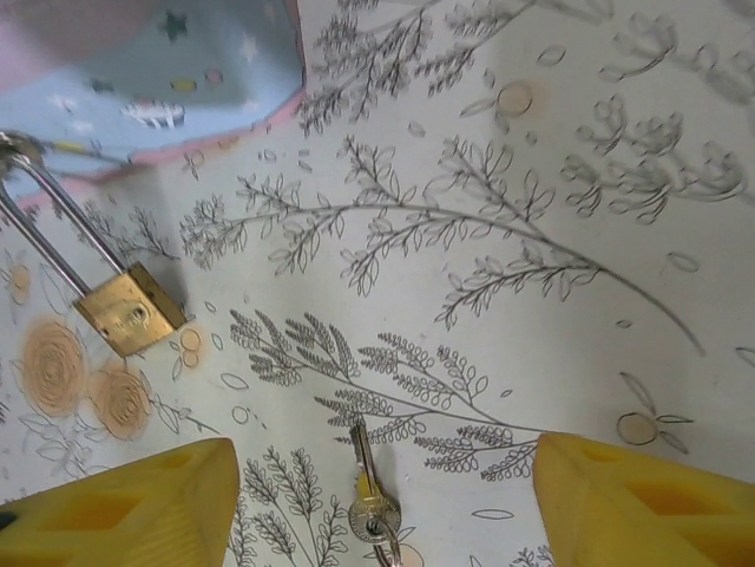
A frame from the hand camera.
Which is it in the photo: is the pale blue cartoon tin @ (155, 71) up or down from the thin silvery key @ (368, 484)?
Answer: up
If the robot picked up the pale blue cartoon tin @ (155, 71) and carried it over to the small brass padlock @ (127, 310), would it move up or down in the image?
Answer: down
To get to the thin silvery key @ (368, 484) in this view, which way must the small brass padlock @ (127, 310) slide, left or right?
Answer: right
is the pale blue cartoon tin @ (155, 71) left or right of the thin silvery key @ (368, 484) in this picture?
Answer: left
